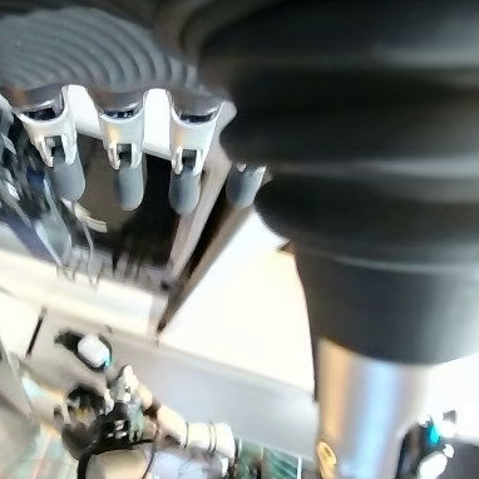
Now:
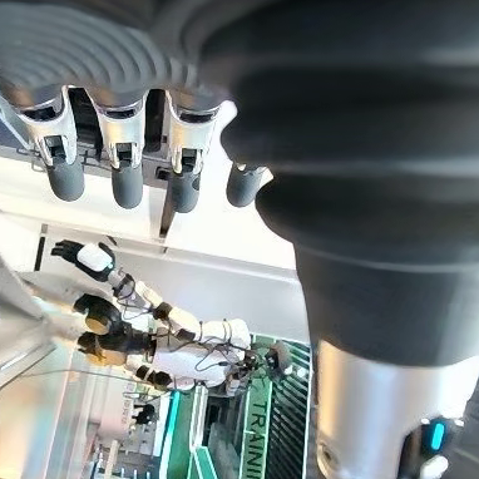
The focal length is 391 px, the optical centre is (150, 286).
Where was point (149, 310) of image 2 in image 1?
[139, 406]
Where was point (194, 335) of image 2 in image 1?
[180, 437]
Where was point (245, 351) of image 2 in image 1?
[229, 459]
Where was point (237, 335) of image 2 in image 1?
[222, 440]
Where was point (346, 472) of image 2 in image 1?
on the gripper
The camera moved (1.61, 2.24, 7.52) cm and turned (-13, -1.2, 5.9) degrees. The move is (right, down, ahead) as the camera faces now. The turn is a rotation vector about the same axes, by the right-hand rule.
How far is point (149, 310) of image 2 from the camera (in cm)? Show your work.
Match in image 1: (139, 406)
Lens distortion: small
Corrected for the turn = (139, 406) rotated by (13, 1.2, -5.9) degrees = (155, 314)
Parallax in x = 155 - 149 = 6 px, too small to triangulate
Depth by eye: about 110.0 cm
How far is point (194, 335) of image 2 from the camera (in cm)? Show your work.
Match in image 1: (180, 437)
Lens distortion: small
Corrected for the turn = (180, 437) rotated by (13, 1.2, -5.9) degrees = (196, 338)
Parallax in y = 338 - 335 = 3 px, too small to triangulate
Depth by eye: about 108.1 cm
